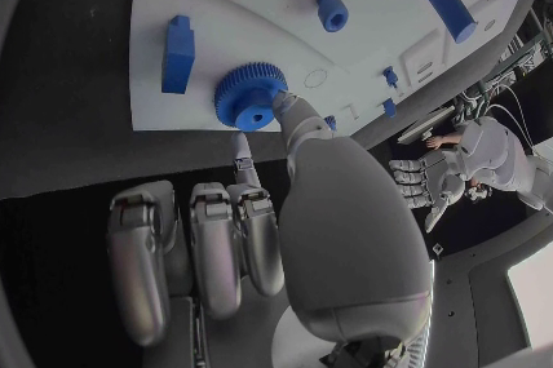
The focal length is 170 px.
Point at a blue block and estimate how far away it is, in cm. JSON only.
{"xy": [177, 62], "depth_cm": 6.0}
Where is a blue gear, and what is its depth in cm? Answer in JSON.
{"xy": [244, 96], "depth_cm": 12.1}
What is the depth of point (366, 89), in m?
0.208
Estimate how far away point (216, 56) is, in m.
0.094
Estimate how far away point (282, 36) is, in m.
0.100
